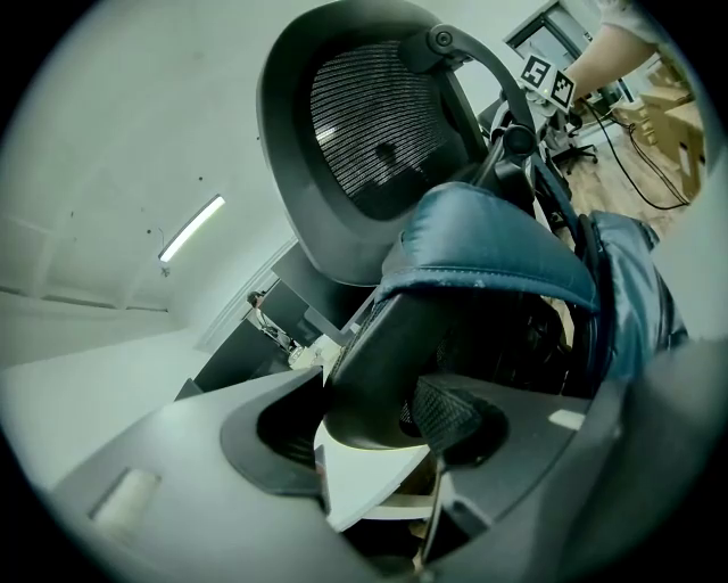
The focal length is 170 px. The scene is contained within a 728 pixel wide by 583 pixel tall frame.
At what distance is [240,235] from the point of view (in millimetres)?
2576

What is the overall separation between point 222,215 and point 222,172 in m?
0.748

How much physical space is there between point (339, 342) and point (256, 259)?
2.821 metres

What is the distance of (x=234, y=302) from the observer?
249.5 cm

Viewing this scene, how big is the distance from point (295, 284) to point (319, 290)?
7.9cm

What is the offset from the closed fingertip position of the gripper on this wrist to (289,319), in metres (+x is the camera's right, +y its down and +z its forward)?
(-0.425, 0.116, 0.775)

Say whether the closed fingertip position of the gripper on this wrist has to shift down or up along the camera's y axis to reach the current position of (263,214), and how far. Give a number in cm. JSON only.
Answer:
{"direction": "up", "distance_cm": 144.0}

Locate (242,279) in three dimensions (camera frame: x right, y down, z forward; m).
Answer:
(-2.137, -0.154, 2.615)

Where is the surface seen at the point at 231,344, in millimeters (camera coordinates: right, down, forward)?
(-642, 268, 678)

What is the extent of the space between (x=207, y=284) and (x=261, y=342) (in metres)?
2.685

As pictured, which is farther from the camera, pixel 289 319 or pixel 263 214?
pixel 263 214

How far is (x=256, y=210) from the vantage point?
269.8cm

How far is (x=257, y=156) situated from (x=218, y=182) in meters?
0.725

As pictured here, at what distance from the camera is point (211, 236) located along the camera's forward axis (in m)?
2.216

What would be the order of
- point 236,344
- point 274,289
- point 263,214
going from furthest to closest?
point 263,214, point 274,289, point 236,344

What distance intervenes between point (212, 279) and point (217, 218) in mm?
1041

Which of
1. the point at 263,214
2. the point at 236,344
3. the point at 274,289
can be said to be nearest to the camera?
the point at 236,344

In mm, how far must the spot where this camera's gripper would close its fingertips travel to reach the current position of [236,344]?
891

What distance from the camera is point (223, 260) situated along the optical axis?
2.440 m

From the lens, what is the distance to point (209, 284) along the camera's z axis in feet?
7.723

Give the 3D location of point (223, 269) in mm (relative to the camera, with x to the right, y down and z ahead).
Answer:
(-2446, -329, 2452)

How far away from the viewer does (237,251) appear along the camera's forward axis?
101.04 inches

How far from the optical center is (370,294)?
1.862ft

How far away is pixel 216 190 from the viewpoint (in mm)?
1839

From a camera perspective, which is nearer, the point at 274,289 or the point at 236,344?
the point at 236,344
